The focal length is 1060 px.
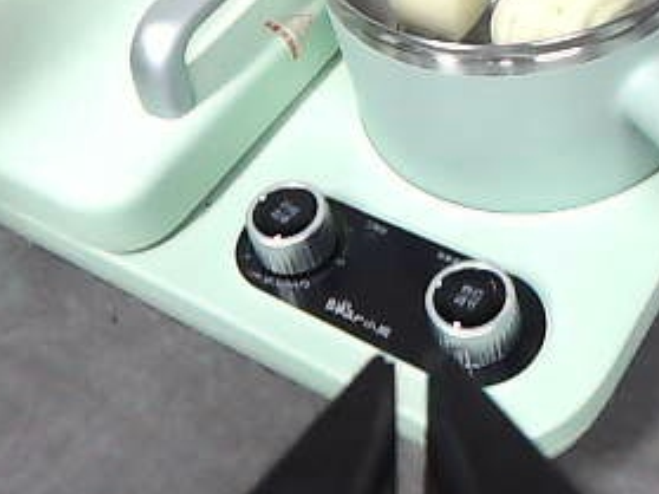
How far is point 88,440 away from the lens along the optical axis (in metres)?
0.47

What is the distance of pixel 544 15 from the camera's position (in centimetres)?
38.9

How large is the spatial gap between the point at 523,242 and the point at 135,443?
18.2 cm

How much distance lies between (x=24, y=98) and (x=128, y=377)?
5.11 inches

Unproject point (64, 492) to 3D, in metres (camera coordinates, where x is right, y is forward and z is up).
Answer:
(-0.106, 0.455, -0.098)

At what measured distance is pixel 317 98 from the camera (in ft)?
1.58

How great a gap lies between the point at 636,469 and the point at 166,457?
18.7 centimetres

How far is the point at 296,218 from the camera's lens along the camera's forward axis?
1.365 feet

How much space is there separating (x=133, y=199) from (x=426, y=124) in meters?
0.12

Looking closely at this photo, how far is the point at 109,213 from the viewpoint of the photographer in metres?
0.43

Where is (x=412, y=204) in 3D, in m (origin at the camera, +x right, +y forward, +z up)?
(0.034, 0.433, 0.017)

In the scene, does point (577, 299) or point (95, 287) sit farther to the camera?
point (95, 287)

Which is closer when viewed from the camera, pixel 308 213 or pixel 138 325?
pixel 308 213

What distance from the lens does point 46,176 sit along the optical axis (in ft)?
1.45

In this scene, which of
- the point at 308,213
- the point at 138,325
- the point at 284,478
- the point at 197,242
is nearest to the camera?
the point at 284,478

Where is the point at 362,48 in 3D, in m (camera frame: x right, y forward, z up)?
(0.012, 0.387, 0.073)

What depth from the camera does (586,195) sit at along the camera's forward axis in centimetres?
40.8

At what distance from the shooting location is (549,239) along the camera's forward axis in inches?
16.06

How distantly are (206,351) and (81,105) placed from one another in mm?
120

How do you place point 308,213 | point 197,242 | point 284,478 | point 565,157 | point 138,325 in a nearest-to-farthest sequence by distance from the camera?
point 284,478 → point 565,157 → point 308,213 → point 197,242 → point 138,325

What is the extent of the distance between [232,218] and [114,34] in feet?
0.35

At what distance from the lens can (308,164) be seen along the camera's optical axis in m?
0.46

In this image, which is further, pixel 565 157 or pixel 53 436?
pixel 53 436
